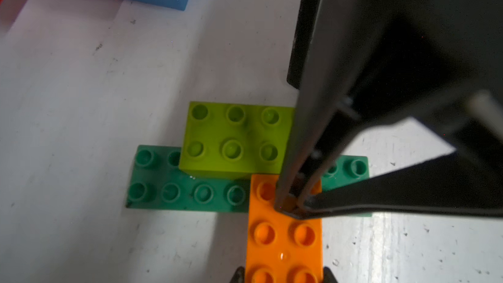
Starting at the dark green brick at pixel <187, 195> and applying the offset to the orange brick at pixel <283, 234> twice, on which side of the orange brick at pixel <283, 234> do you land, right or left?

Right

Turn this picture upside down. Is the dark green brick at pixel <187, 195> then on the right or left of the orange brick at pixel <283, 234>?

Right

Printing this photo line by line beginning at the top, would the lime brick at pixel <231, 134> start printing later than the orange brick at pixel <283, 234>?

No

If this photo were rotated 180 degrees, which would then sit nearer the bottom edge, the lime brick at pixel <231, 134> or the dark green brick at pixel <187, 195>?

The lime brick

